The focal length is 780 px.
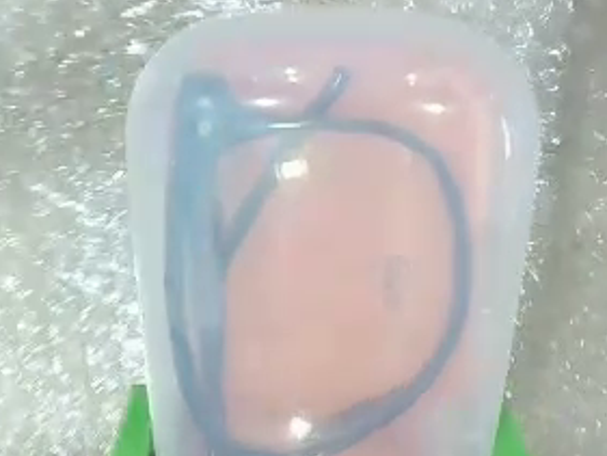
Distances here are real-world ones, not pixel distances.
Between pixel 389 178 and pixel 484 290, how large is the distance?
0.023 m

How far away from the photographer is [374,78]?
0.345 ft

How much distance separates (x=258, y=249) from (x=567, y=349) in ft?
0.366

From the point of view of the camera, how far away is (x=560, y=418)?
0.198 metres

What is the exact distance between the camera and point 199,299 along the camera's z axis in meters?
0.111

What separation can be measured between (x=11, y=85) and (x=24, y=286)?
0.162 ft

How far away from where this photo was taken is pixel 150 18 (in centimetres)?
15.8

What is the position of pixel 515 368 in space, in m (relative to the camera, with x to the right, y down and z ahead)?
(0.053, 0.036, 0.191)

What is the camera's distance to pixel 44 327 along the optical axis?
18.6cm

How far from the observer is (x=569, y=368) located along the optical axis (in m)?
0.191

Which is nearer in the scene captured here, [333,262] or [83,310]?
[333,262]

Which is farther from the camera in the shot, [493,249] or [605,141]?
[605,141]

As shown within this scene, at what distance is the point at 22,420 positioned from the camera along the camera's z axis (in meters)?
0.196

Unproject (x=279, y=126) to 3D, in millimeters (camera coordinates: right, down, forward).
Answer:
(-3, -14, 106)

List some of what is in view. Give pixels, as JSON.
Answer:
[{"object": "pink glasses case", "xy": [335, 353]}]

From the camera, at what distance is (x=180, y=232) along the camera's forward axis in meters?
0.109

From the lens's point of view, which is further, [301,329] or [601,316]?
[601,316]

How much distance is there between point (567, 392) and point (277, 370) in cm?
11.2
